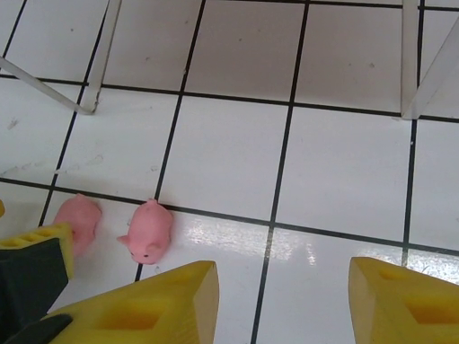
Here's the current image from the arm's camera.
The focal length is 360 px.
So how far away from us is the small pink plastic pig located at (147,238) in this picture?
approximately 26.2 cm
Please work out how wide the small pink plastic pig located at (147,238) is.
approximately 3.3 cm
